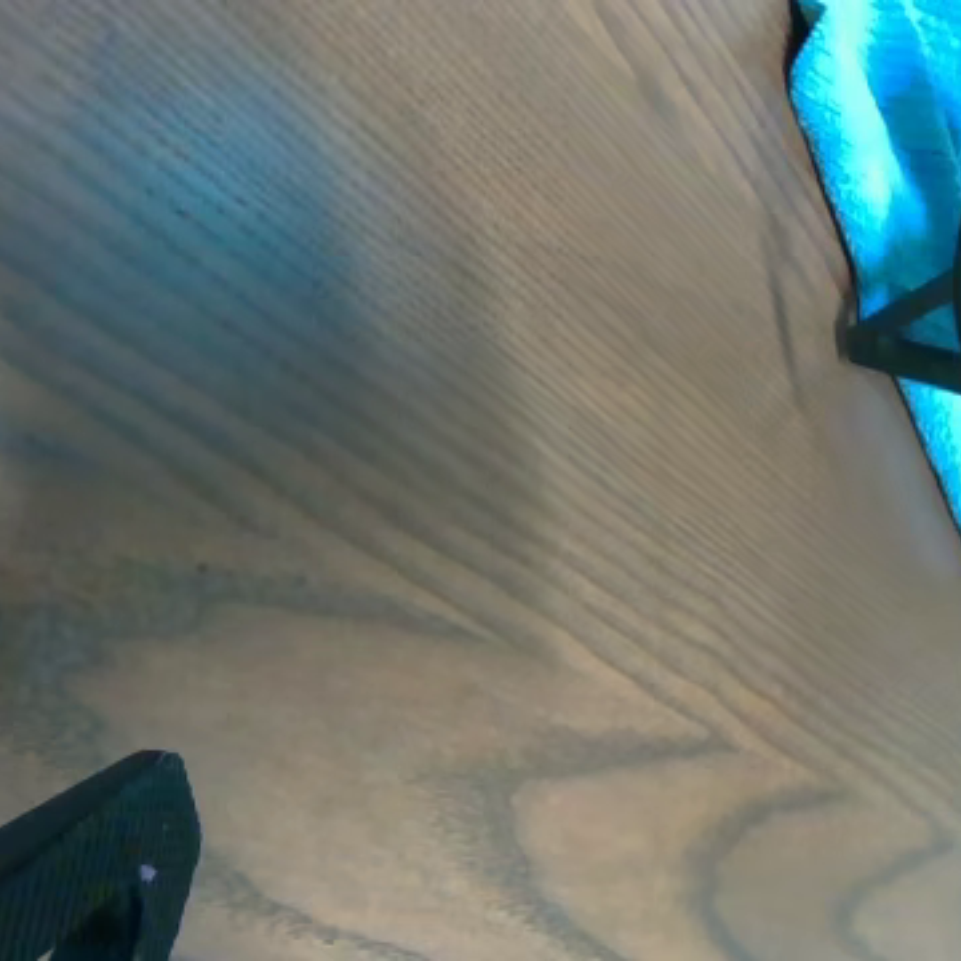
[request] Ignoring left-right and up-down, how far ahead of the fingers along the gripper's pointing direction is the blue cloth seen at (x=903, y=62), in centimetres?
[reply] 32.0 centimeters.
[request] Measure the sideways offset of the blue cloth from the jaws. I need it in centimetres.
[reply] 13.3 centimeters to the right.
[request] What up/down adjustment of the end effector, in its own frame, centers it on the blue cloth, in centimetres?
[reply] 7.1 centimeters up.
